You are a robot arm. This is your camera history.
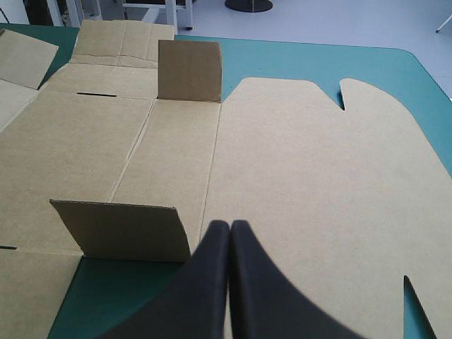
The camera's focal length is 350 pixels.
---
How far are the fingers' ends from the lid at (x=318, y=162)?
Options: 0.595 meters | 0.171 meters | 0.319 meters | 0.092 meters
0.319 meters
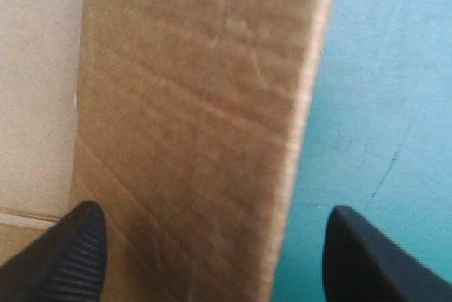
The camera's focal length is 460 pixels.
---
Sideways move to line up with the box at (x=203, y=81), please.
left by 0.003 meters
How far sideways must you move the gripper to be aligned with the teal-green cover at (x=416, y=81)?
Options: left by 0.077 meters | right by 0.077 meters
right by 0.077 meters
